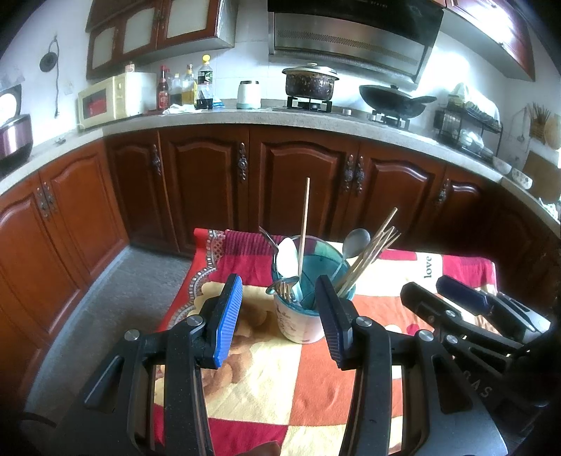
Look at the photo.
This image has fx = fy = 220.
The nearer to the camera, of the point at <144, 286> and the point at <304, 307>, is the point at <304, 307>.
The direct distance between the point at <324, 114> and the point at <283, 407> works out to 83.1 cm.
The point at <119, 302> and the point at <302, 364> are 104.6 cm apart.
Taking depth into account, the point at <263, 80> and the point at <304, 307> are 124.2 cm apart.
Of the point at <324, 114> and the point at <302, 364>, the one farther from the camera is the point at <324, 114>.
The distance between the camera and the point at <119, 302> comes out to 86.2 cm.
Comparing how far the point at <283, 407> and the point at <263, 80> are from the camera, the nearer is the point at <283, 407>.
